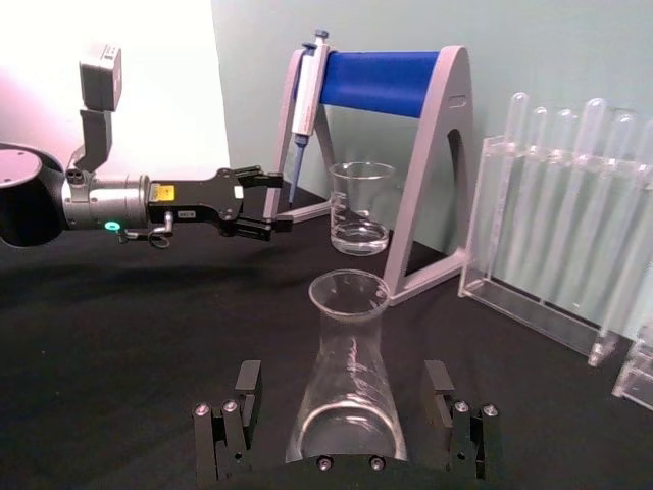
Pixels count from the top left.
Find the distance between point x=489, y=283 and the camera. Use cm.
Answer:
Approximately 50.0 cm.
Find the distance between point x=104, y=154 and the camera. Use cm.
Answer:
Approximately 36.1 cm.
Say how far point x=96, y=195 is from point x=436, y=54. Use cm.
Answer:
Approximately 36.9 cm.
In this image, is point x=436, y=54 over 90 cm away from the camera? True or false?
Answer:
False.
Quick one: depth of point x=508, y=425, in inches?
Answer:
Approximately 12.4 in.
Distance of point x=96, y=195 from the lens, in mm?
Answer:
Approximately 387 mm.
